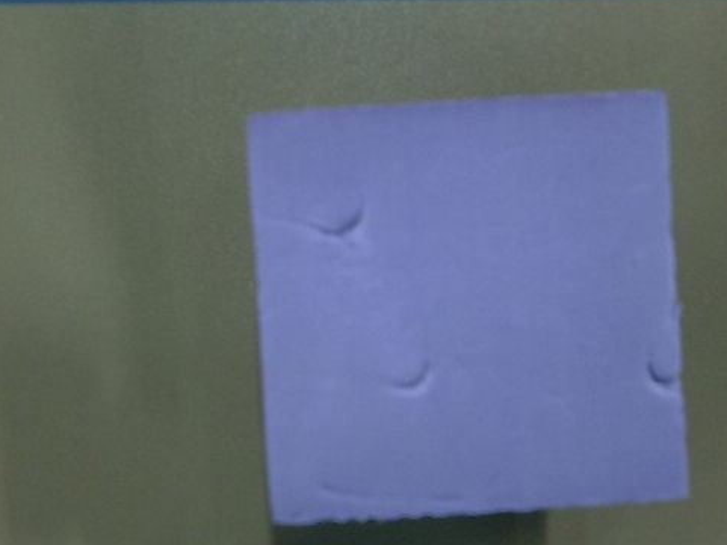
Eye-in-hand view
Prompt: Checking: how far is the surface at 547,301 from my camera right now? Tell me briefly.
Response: The surface at 547,301 is at a depth of 10.2 centimeters.

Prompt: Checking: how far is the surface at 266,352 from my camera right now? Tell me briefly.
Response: The surface at 266,352 is at a depth of 10.1 centimeters.

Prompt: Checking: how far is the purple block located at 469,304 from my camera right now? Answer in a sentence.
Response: The purple block located at 469,304 is at a depth of 10.2 centimeters.

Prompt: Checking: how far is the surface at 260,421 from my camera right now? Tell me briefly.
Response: The surface at 260,421 is at a depth of 16.1 centimeters.

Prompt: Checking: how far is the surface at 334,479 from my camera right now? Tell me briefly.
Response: The surface at 334,479 is at a depth of 10.1 centimeters.

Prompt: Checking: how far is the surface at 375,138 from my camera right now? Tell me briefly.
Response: The surface at 375,138 is at a depth of 10.1 centimeters.

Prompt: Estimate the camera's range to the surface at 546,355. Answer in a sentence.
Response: As far as I can tell, the surface at 546,355 is 10.2 centimeters from the camera.

